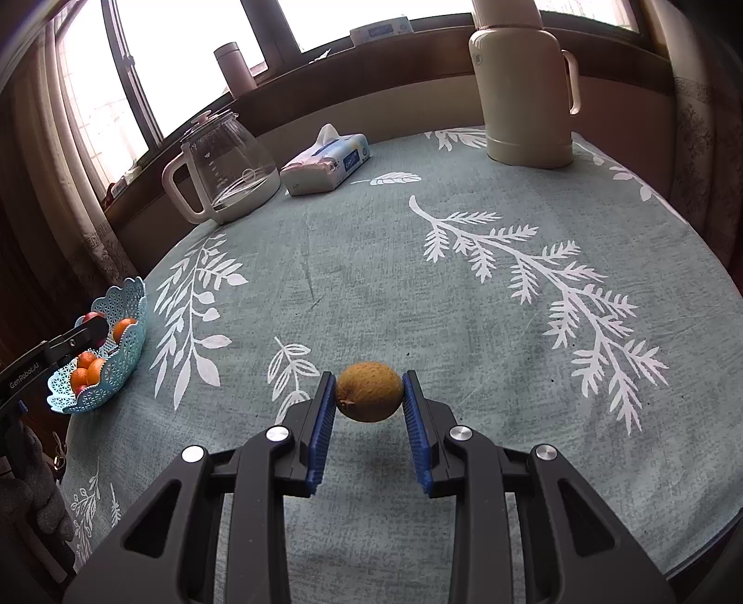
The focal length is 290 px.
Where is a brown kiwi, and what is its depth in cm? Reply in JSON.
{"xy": [367, 390], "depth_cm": 10.8}
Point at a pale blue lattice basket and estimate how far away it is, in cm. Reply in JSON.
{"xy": [127, 300], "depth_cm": 30.7}
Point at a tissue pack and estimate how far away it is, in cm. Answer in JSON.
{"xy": [326, 164], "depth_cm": 35.8}
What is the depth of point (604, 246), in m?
0.162
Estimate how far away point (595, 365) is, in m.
0.114
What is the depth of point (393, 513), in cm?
10.2
